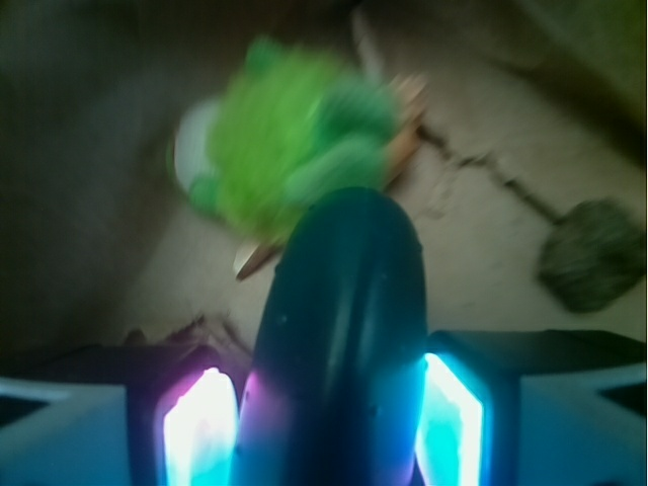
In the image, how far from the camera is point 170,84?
0.104 metres

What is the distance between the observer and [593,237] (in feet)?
0.308

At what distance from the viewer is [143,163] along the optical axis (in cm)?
10.5

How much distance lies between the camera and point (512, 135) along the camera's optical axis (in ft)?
0.410

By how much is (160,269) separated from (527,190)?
0.436ft

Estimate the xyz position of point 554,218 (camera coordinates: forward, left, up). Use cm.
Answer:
(11.6, -8.9, 1.1)

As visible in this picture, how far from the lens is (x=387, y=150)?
9.6 cm

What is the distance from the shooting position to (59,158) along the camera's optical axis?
84 mm

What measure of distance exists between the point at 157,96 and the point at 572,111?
0.159 m

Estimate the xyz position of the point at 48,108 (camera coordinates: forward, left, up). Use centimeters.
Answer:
(7.8, 6.5, 3.5)

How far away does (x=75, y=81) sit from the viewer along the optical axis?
3.18 inches

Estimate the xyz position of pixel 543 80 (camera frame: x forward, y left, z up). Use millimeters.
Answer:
(127, -96, 68)

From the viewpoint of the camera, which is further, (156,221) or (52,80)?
(156,221)

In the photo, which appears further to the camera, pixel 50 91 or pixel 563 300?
pixel 563 300

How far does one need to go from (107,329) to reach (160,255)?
0.094 feet

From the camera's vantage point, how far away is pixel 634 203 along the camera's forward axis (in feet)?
0.380

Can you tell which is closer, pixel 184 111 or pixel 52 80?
pixel 52 80

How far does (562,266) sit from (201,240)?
4.63 inches

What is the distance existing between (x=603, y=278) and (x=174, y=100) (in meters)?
0.146

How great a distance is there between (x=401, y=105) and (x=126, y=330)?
0.109m

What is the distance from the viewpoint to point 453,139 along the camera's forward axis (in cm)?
12.3
